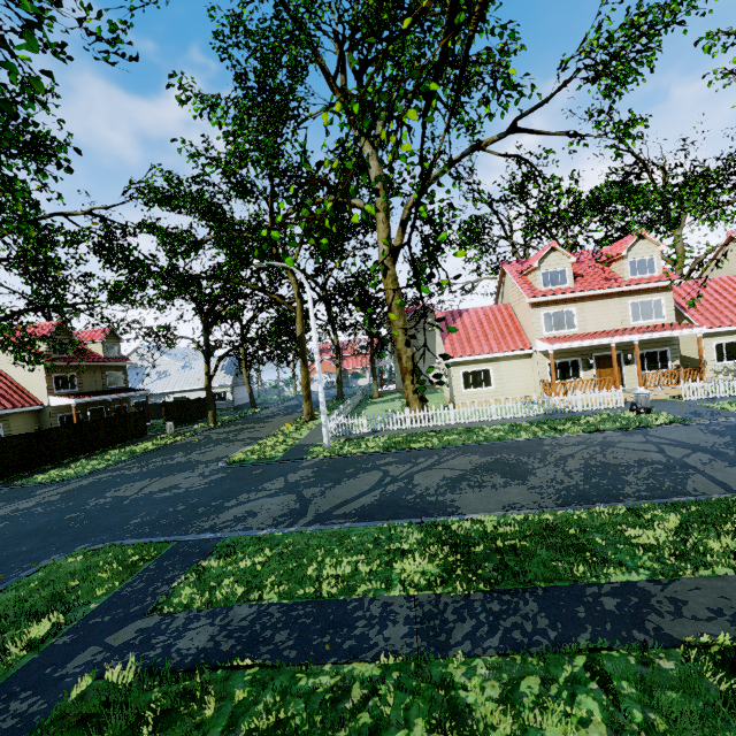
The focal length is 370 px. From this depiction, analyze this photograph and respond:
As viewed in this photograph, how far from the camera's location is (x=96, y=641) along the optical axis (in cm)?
562

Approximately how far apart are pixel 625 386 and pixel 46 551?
26.8m

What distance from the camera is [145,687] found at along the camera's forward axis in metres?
4.61

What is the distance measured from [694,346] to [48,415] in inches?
1723

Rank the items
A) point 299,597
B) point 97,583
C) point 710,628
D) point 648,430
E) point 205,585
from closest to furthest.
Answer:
point 710,628, point 299,597, point 205,585, point 97,583, point 648,430

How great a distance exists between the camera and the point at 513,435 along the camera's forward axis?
15.6 metres

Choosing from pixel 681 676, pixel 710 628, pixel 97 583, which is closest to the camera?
pixel 681 676

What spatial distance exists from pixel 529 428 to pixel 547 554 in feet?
35.8

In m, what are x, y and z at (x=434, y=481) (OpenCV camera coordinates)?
(2.01, 3.45, 11.21)

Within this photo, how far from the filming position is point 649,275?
21609 mm

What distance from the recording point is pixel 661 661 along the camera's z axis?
409 centimetres

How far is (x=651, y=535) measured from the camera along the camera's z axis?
6.56 metres

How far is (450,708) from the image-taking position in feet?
12.2

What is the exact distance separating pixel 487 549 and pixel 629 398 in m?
17.3

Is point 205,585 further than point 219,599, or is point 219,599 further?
point 205,585

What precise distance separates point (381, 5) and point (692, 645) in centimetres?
2403

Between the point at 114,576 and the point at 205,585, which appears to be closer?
the point at 205,585

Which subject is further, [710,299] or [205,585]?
[710,299]

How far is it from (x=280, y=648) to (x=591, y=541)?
5642mm

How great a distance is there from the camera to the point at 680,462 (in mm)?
10375

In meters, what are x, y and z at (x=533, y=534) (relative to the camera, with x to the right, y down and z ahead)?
(3.29, 3.31, 7.33)

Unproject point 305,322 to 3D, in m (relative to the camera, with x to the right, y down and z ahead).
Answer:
(-4.75, -3.44, 27.89)

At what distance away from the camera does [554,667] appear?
13.7ft
